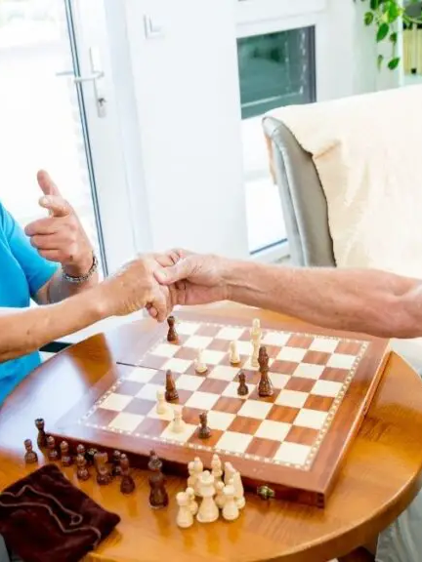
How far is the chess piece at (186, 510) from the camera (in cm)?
108.1
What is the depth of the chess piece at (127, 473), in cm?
116.4
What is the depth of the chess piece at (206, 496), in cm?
108.3
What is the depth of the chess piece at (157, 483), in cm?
112.1
